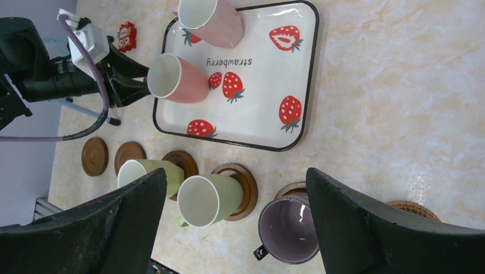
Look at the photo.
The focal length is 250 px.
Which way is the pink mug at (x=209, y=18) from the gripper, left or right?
Left.
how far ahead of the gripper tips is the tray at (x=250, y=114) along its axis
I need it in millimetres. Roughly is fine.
That'd be 261mm.
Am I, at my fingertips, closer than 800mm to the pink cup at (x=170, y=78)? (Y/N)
Y.
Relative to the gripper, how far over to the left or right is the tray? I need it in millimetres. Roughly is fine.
About 19mm right, I think.
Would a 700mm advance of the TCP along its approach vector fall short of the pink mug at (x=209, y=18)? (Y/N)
N.
